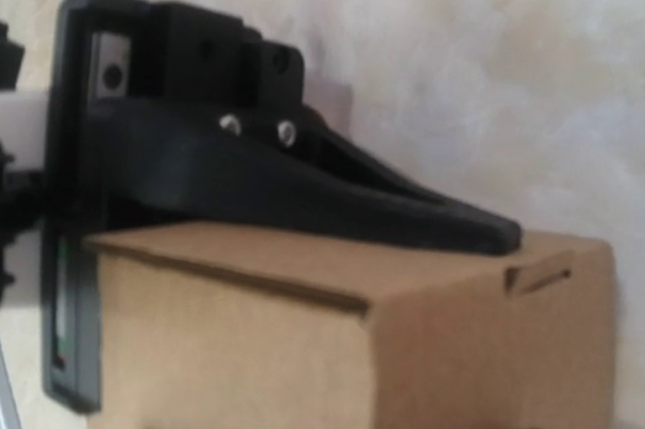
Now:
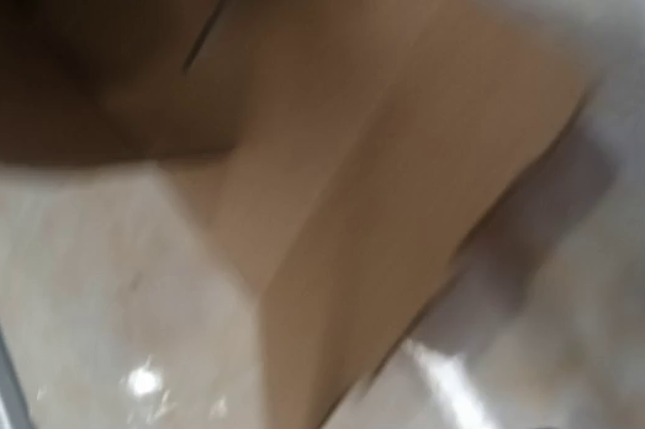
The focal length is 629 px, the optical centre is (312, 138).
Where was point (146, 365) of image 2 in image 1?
out of view
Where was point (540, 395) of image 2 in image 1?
out of view
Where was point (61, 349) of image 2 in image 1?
out of view
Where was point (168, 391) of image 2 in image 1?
out of view
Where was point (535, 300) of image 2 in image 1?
out of view
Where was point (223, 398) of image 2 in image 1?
out of view
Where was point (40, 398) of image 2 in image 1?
out of view
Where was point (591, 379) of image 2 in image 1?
out of view
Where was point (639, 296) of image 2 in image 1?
out of view
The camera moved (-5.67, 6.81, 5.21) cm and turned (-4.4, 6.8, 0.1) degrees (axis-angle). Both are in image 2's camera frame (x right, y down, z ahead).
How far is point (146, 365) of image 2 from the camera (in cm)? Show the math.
In image 1: out of view, so can't triangulate
Depth ≈ 20.3 cm
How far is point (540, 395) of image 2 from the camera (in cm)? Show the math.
In image 1: out of view, so can't triangulate
Depth ≈ 13.2 cm
